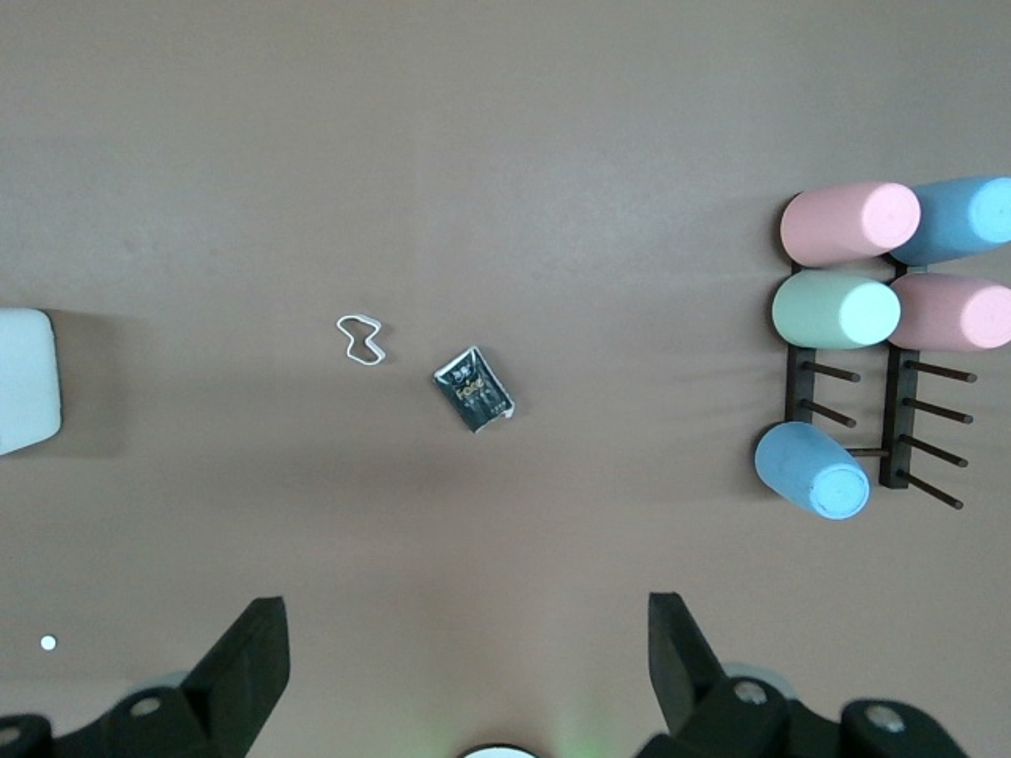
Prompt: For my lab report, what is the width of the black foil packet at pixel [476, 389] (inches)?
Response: 2.1

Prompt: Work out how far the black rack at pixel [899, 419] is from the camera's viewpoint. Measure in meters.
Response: 0.644

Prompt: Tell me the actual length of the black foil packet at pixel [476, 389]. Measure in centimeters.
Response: 7.6

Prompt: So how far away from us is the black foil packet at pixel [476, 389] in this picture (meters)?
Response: 0.634

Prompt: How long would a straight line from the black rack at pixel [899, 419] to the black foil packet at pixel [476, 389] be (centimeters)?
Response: 45.0

